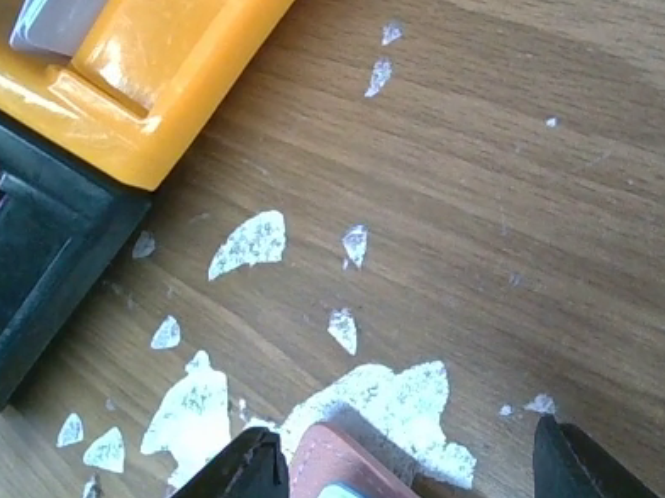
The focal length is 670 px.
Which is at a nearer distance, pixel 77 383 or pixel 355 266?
pixel 355 266

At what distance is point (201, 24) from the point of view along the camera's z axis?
0.483ft

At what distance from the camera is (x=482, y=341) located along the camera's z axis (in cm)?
13.0

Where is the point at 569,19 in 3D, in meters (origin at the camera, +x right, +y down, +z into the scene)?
(0.047, -0.046, 0.127)

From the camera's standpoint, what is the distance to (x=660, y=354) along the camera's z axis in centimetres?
11.0

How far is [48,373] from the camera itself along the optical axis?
21.1 cm

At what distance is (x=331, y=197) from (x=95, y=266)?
65 mm

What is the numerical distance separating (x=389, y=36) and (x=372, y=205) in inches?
1.58

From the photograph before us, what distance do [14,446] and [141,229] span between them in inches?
3.25

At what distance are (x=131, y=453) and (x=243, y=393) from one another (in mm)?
43

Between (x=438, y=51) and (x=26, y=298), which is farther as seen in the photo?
(x=26, y=298)

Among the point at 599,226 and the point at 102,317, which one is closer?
the point at 599,226

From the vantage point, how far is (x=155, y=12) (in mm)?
145

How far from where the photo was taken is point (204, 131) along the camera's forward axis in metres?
0.185

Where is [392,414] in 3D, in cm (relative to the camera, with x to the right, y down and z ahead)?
(1.3, 3.5, 14.0)

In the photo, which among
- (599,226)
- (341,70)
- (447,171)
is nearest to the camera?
(599,226)

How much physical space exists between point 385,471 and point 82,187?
9.4 cm

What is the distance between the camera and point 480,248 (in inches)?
5.22

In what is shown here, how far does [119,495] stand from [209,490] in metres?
0.124

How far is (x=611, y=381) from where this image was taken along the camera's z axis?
4.50 inches

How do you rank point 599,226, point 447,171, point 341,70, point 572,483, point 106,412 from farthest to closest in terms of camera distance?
point 106,412 > point 341,70 > point 447,171 > point 599,226 > point 572,483

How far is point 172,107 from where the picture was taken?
15.3 centimetres

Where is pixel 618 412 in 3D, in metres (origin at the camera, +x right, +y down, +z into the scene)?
(0.051, 0.029, 0.113)
